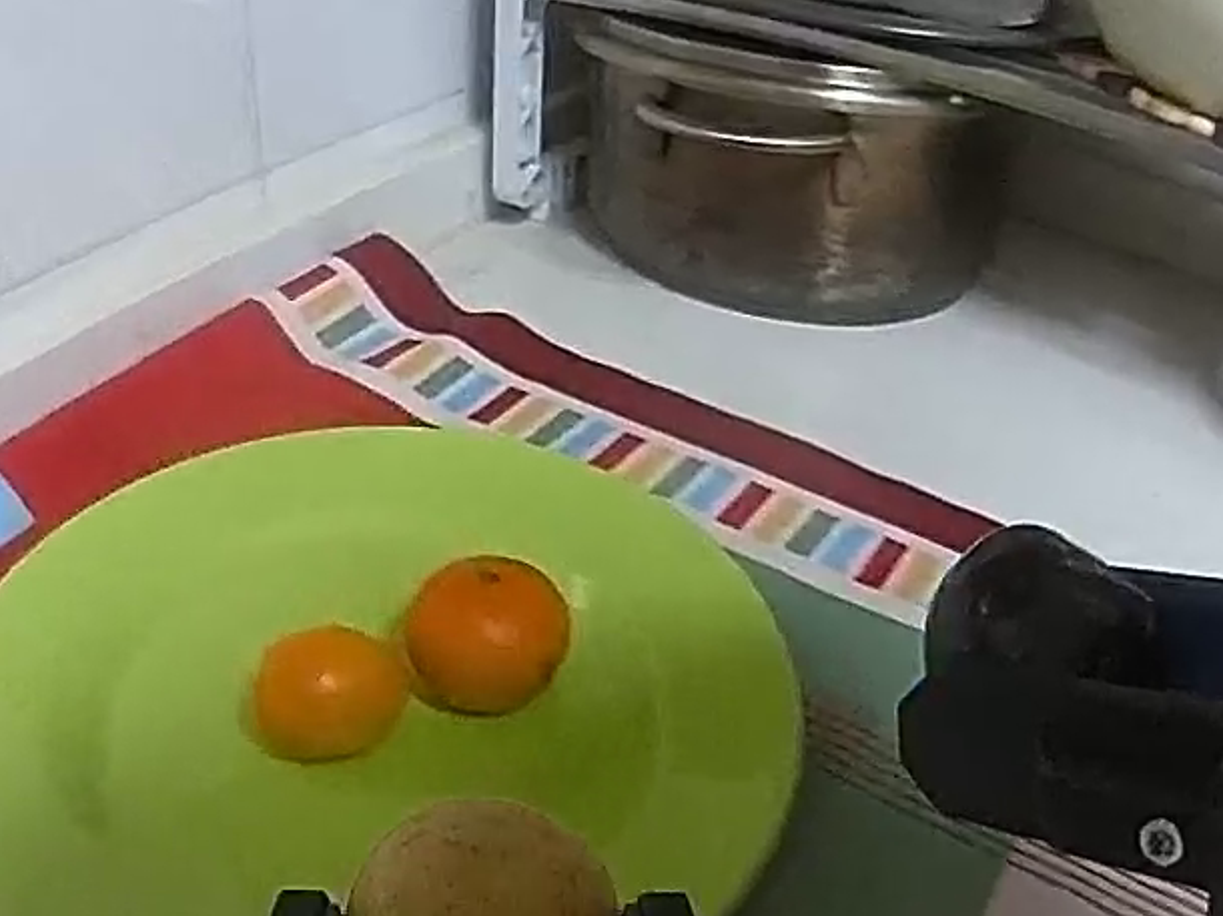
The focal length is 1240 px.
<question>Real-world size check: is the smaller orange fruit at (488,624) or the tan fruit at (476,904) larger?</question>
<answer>the smaller orange fruit</answer>
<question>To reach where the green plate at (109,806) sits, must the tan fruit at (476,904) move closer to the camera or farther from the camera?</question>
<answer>farther</answer>
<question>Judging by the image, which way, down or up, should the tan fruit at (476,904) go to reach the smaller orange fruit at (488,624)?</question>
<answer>up</answer>
